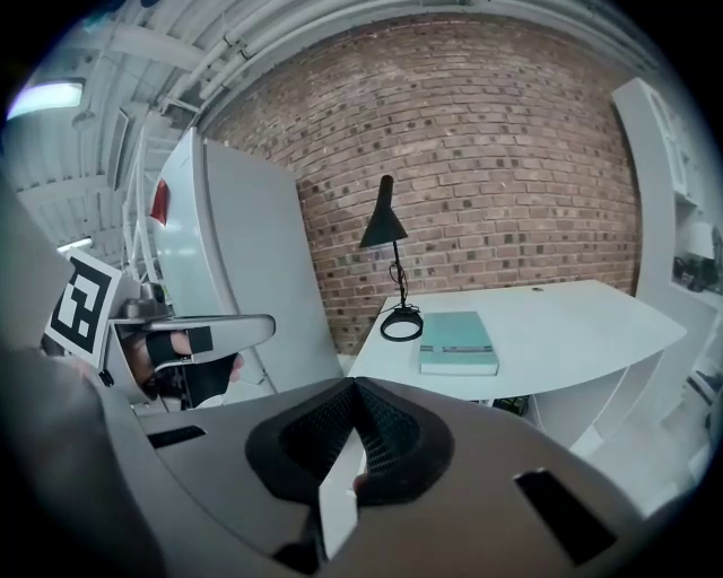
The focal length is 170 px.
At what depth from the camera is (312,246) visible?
92.0 cm

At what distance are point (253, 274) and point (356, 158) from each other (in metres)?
0.70

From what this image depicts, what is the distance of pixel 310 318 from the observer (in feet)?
2.71

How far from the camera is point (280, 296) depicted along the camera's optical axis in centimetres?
65.0

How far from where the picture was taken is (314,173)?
775mm

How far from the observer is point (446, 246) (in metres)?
0.72

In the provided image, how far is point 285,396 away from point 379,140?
960 millimetres

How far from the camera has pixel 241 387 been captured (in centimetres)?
53.7

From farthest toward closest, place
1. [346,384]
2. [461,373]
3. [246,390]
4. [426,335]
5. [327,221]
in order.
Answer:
1. [327,221]
2. [246,390]
3. [426,335]
4. [461,373]
5. [346,384]

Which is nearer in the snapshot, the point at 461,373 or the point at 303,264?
the point at 461,373

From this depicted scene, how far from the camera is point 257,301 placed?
53.6 centimetres

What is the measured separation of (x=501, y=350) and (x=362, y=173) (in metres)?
0.87

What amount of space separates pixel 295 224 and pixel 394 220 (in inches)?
20.86

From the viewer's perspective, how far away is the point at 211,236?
385 millimetres

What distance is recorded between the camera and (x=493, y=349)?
1.017ft

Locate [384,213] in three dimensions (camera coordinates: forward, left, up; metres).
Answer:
(0.455, -0.075, 0.225)

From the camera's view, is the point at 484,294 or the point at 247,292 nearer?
the point at 247,292

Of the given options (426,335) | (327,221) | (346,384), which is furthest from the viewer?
(327,221)

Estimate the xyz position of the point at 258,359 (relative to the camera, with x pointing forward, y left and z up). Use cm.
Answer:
(50.9, 33.6, -22.2)

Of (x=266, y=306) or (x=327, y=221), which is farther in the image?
(x=327, y=221)

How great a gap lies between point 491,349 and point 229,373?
46.2 cm

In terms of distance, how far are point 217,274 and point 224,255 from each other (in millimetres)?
64

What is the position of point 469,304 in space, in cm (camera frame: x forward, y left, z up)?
(61.7, -44.6, -4.3)
